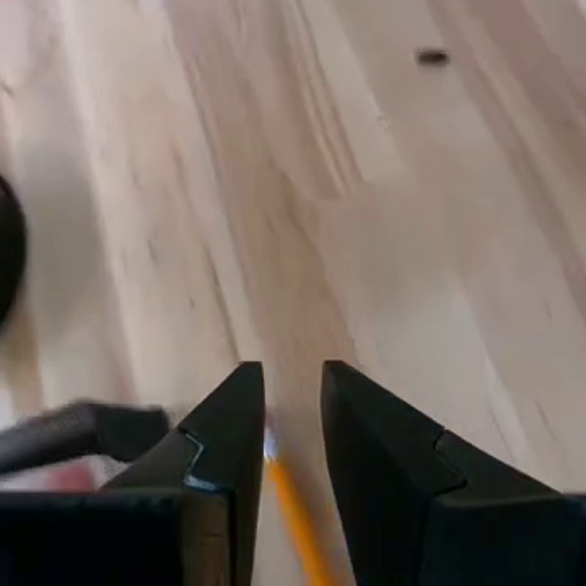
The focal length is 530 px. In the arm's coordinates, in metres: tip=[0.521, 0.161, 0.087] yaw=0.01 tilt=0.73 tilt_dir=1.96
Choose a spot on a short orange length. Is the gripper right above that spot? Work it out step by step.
Short orange length: pixel (298, 520)
Spot straight below the gripper: (362, 424)
Offset right in the picture ≈ -0.023 m
Offset up in the picture ≈ -0.032 m
Picture right, in the arm's axes = (cos(yaw), sin(yaw)) = (cos(0.01), sin(0.01)) = (1.000, 0.010)
Picture up, in the arm's axes = (-sin(yaw), cos(yaw)) = (-0.010, 1.000)
Move = offset right * picture right + offset up * picture up = -0.023 * (1.000, 0.010) + (-0.032) * (-0.010, 1.000) = (-0.023, -0.032) m
Goal = tip + move = (0.521, 0.161) + (-0.023, -0.032) = (0.498, 0.129) m
Distance to move = sqrt((-0.023)^2 + (-0.032)^2) = 0.039 m
Lined up (within 0.02 m)? 0.039 >= 0.02, so no
